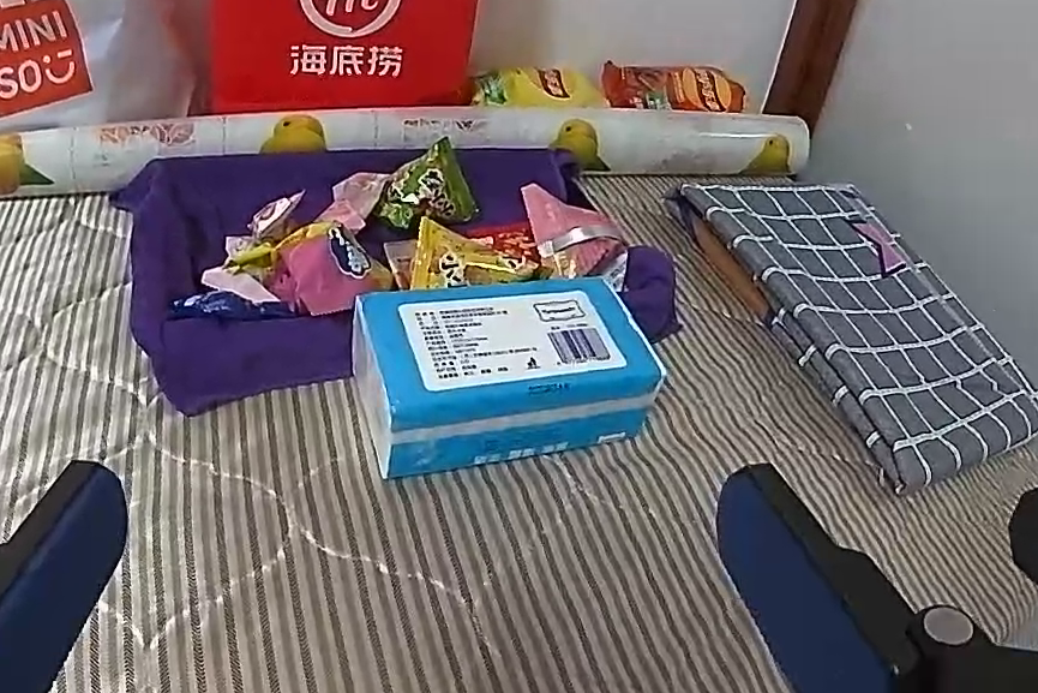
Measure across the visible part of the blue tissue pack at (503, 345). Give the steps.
Real span ~ 9.8 cm
Opposite edges: (494, 285), (522, 456)
Span in pixels = sqrt((522 - 494)**2 + (456 - 285)**2) = 173 px
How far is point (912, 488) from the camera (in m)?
0.38
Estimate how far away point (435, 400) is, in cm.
35.3
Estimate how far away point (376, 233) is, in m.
0.54
